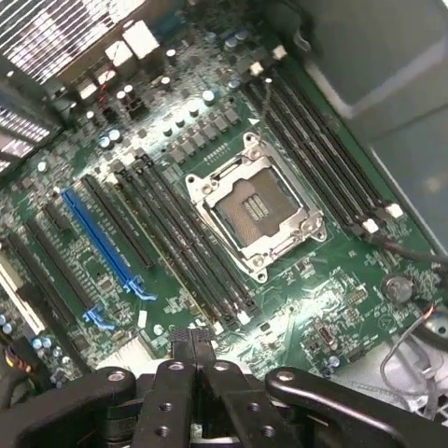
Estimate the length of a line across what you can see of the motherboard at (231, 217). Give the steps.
Actual span: about 30.4 cm
Opposite edges: (40, 356), (348, 133)
Span in the image = sqrt((348 - 40)^2 + (356 - 133)^2) = 380 px
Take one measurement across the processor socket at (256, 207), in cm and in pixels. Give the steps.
Actual span: about 8.3 cm
Opposite edges: (224, 164), (288, 250)
Span in the image = sqrt((288 - 224)^2 + (250 - 164)^2) = 107 px
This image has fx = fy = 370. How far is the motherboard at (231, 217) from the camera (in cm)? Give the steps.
Depth = focal length * actual span / span in the image = 370 * 30.4 / 380 = 29.6 cm
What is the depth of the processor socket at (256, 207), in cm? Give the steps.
Depth = focal length * actual span / span in the image = 370 * 8.3 / 107 = 28.7 cm
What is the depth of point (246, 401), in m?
0.086
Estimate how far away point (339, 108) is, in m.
0.277
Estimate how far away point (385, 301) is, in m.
0.283
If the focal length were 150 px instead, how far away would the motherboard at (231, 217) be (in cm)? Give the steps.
Depth = focal length * actual span / span in the image = 150 * 30.4 / 380 = 12.0 cm
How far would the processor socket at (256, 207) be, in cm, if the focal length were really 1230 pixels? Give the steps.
Depth = focal length * actual span / span in the image = 1230 * 8.3 / 107 = 95.4 cm
